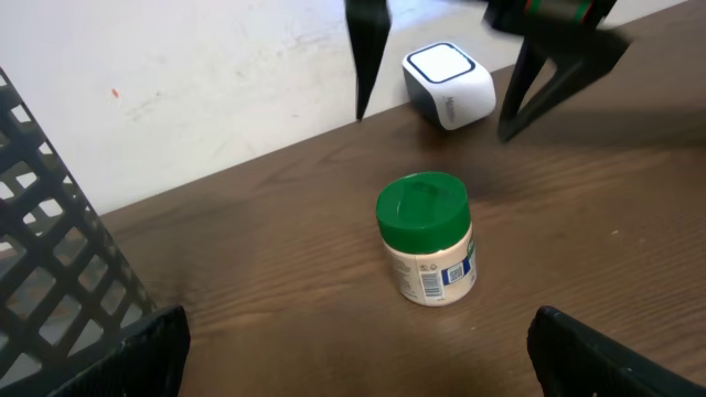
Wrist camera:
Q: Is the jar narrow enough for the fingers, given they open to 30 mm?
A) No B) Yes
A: A
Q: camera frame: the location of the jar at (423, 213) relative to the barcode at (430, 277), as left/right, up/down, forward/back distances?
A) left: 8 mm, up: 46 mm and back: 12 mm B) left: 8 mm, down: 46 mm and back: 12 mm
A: A
